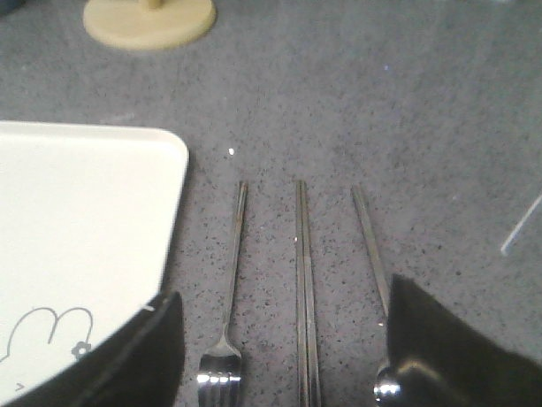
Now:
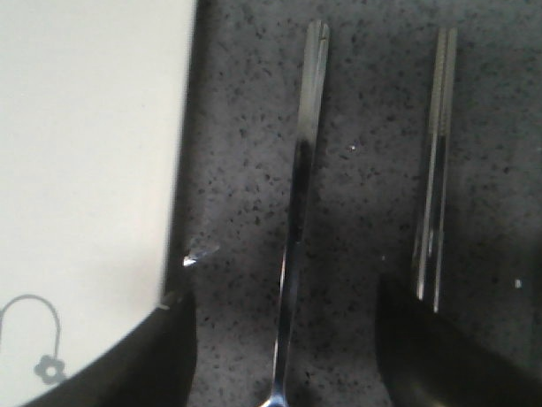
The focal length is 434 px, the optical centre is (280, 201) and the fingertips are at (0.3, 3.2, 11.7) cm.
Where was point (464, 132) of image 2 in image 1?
[315, 218]
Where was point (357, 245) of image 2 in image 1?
[267, 271]
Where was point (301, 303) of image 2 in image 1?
[237, 302]
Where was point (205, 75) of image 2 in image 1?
[187, 203]
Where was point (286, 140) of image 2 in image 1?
[227, 226]
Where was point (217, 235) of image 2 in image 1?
[189, 271]
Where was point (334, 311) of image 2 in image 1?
[257, 306]
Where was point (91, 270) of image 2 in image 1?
[117, 292]
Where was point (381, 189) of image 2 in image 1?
[277, 245]
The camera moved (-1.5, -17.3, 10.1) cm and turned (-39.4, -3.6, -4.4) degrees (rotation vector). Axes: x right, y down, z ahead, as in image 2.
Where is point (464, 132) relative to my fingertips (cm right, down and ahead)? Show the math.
In image 1: (315, 218)
Lens distortion: small
Without the rotation = (315, 218) rotated by (39.4, 3.6, 4.4) degrees = (368, -124)
Disparity in y = -124 − 132 = -256 px
Pixels from centre = -124 − 201 = -325 px
Depth = (focal length × move down − pixels from centre × move ahead) ÷ disparity = (434 × (-17.3) − (-325) × 10.1) ÷ (-256) = (-7508.2 − (-3282.5)) ÷ (-256) = -4225.7 ÷ (-256) = 16.5 cm
Right of the camera = (x − centre x) × depth ÷ focal length = (464 − 280) × 16.5 ÷ 434 = 7.0 cm
Down from the camera = (y − centre y) × depth ÷ focal length = (132 − 201) × 16.5 ÷ 434 = -2.6 cm
From the fingertips = (right, down, depth) − fingertips = (7.0, -2.6, 16.5) − (0.3, 3.2, 11.7) = (6.7, -5.8, 4.8) cm
If I closed now, would that point be between the fingertips? no
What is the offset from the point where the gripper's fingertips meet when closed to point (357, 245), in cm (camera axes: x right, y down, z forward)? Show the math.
In image 1: (267, 271)
Lens distortion: small
Without the rotation = (267, 271) rotated by (39.4, 3.6, 4.4) degrees = (303, -52)
Disparity in y = -52 − 245 = -297 px
Pixels from centre = -52 − 201 = -253 px
Depth = (focal length × move down − pixels from centre × move ahead) ÷ disparity = (434 × (-17.3) − (-253) × 10.1) ÷ (-297) = (-7508.2 − (-2555.3)) ÷ (-297) = -4952.9 ÷ (-297) = 16.7 cm
Right of the camera = (x − centre x) × depth ÷ focal length = (357 − 280) × 16.7 ÷ 434 = 3.0 cm
Down from the camera = (y − centre y) × depth ÷ focal length = (245 − 201) × 16.7 ÷ 434 = 1.7 cm
From the fingertips = (right, down, depth) − fingertips = (3.0, 1.7, 16.7) − (0.3, 3.2, 11.7) = (2.7, -1.5, 5.0) cm
If I closed now, would that point be between the fingertips? no
